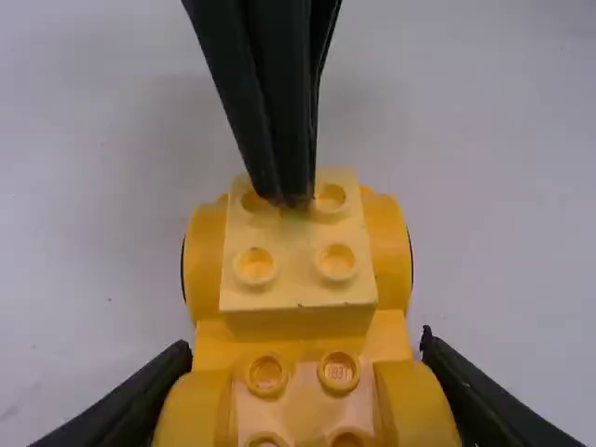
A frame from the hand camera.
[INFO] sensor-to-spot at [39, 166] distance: 14.8 centimeters
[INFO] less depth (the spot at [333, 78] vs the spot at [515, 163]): The spot at [515, 163]
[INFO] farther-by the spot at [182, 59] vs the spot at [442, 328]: 8.2 centimeters
